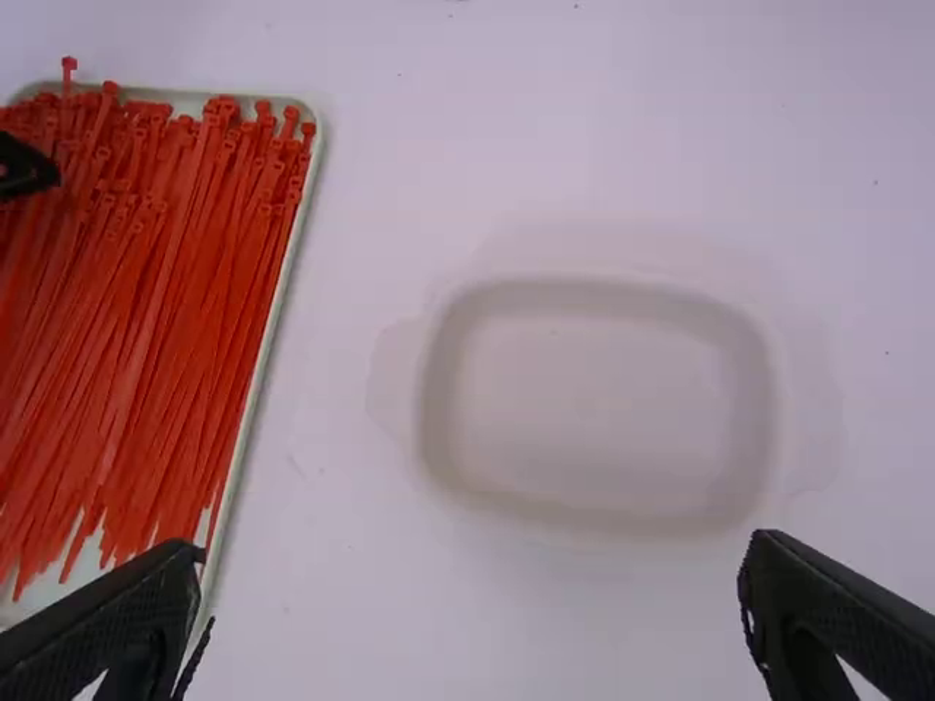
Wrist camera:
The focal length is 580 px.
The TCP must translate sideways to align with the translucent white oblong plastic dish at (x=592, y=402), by 3 in right.
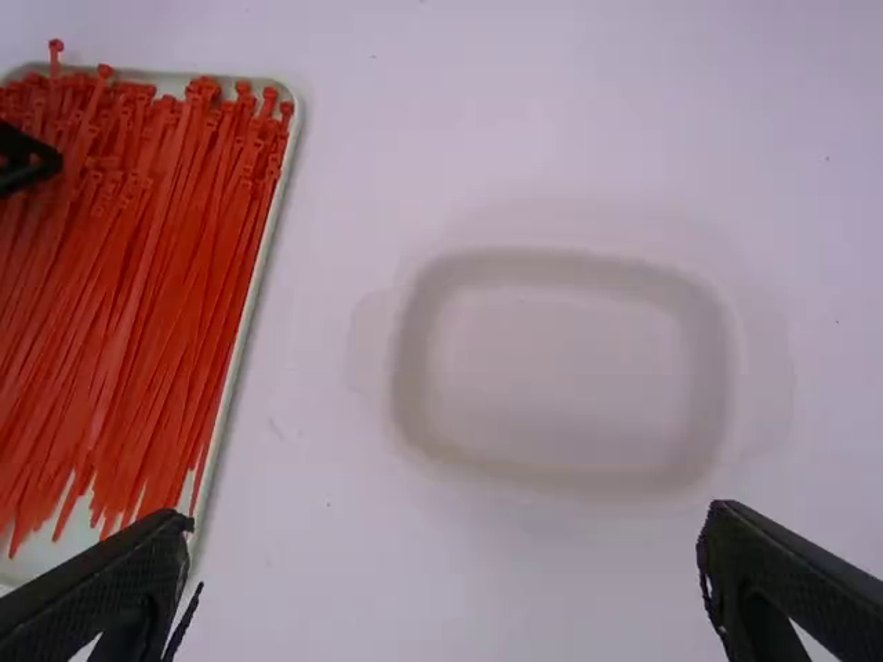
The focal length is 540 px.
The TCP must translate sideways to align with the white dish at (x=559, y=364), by 3 in right.
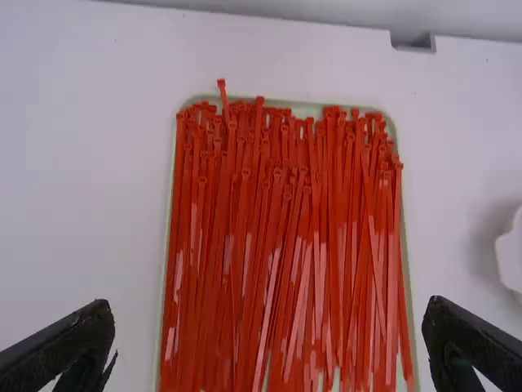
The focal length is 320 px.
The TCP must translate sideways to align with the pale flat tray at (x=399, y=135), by 7 in right.
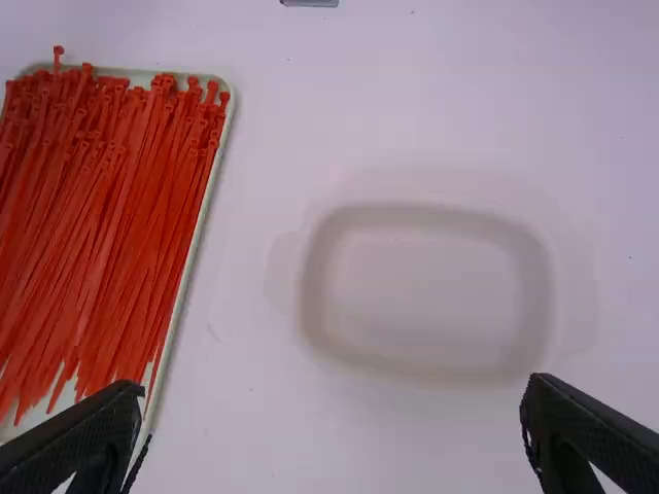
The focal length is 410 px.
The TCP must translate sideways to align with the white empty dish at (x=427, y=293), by 3 in right.
